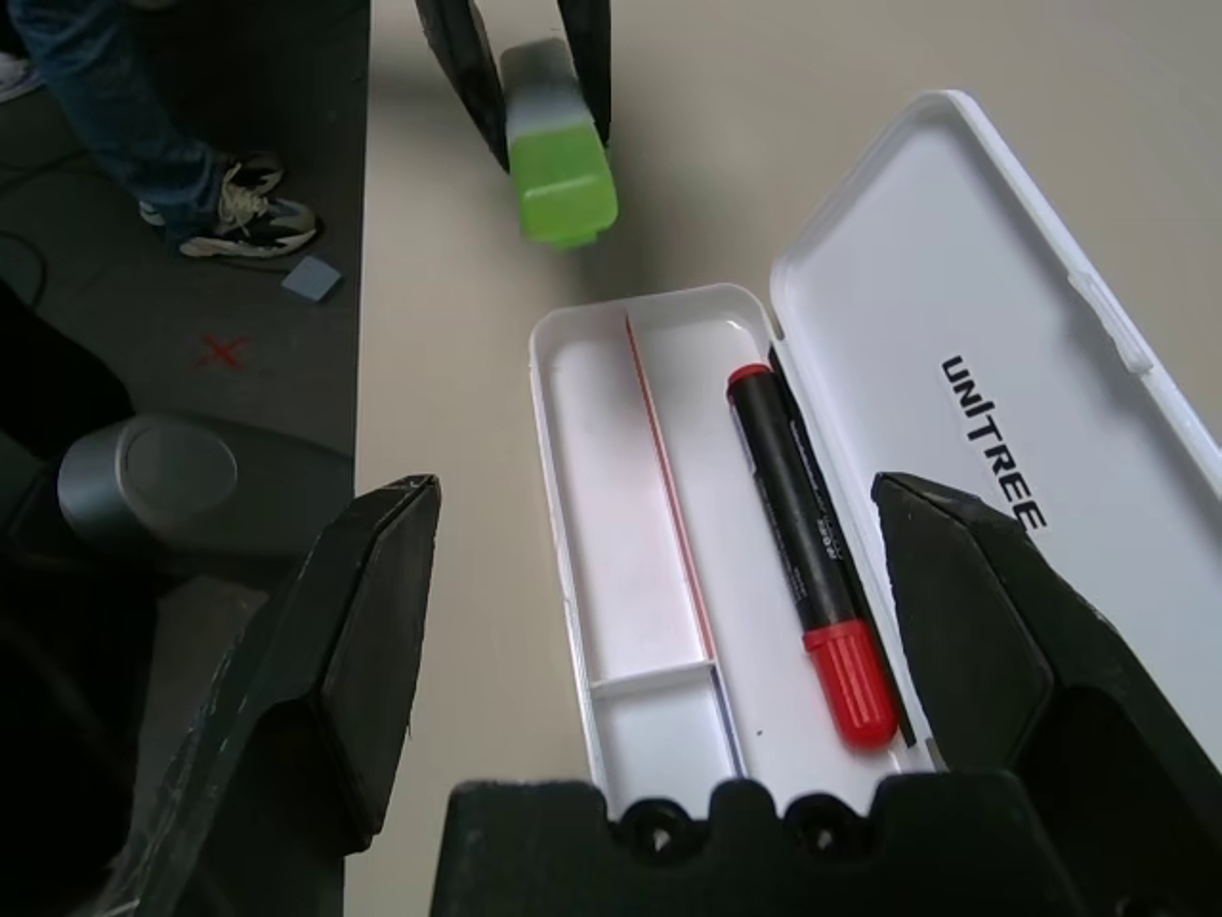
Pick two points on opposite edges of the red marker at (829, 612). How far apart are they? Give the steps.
True size: about 12.1 cm
Edge pixels: (741, 371), (879, 749)
Apparent size = sqrt((879 - 741)^2 + (749 - 371)^2) = 402 px
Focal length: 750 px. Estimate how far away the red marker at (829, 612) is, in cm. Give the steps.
Depth = focal length * true size / apparent size = 750 * 12.1 / 402 = 22.6 cm
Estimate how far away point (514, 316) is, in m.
0.29
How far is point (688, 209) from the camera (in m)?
0.31
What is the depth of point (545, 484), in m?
0.25
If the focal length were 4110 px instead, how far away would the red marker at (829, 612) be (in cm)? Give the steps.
Depth = focal length * true size / apparent size = 4110 * 12.1 / 402 = 123.7 cm
